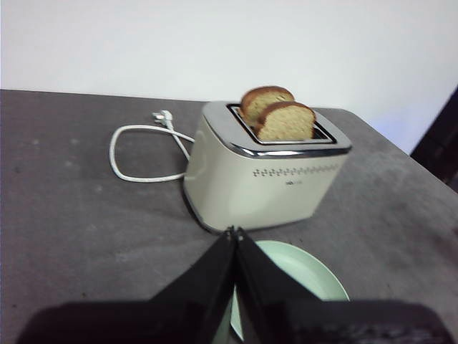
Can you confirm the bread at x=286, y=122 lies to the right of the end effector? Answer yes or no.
Yes
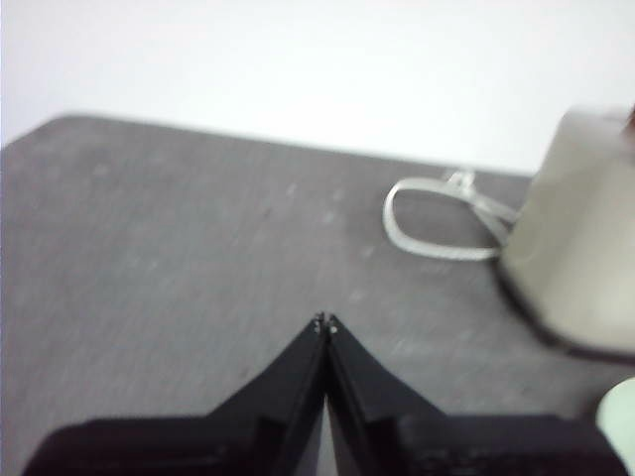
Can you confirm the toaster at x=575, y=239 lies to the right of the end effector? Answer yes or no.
Yes
